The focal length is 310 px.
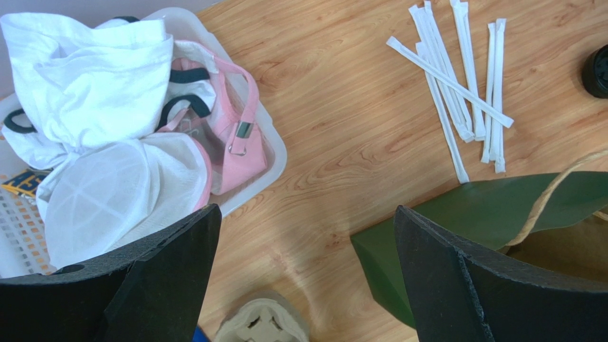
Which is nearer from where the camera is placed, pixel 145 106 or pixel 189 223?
pixel 189 223

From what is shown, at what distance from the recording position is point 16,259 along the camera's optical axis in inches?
14.14

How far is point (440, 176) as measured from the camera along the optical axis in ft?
1.596

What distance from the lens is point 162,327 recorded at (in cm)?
9.1

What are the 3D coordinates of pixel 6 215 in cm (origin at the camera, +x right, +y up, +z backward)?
(-37.4, -5.1, -37.9)

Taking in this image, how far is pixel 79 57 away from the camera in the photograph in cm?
33.1

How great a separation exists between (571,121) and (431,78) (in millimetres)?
245

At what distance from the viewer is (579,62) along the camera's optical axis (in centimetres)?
51.6

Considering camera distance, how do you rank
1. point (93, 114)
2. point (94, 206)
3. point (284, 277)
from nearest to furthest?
1. point (94, 206)
2. point (93, 114)
3. point (284, 277)

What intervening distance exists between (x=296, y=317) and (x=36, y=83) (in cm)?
41.2

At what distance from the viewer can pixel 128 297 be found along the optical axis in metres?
0.073

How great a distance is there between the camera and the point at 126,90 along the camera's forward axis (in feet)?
1.181

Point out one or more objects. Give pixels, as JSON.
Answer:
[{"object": "black lid", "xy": [596, 71]}]

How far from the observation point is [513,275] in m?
0.069

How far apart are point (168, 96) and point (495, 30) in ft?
1.737

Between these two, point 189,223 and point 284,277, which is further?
point 284,277

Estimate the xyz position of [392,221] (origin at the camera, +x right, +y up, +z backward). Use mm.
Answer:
(124, -70, -455)

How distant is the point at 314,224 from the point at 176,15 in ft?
1.117
